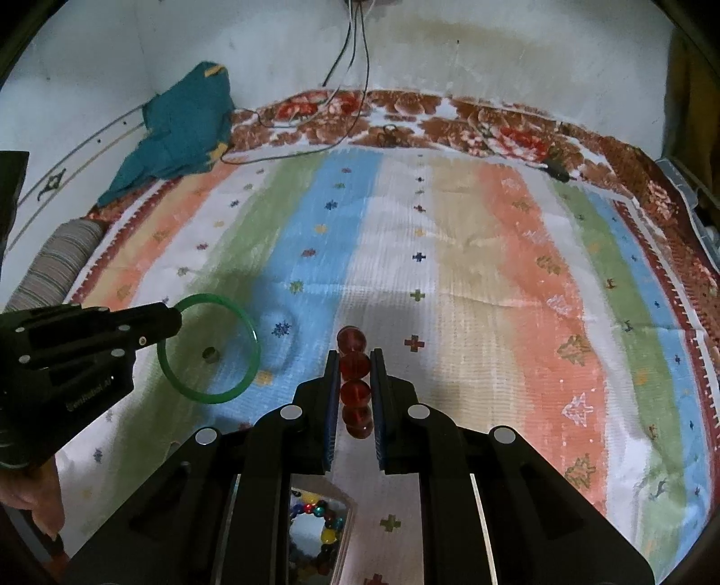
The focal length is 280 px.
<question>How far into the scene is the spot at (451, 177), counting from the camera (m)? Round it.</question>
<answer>Approximately 0.48 m.</answer>
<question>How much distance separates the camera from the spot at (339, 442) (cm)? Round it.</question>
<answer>Approximately 21 cm.</answer>
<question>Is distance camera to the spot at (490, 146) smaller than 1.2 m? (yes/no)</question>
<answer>Yes.</answer>
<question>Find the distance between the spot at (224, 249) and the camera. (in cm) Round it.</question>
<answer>Approximately 38 cm.</answer>
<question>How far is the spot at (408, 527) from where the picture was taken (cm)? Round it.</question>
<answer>Approximately 16 cm.</answer>
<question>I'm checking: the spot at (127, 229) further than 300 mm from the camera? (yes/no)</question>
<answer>Yes.</answer>
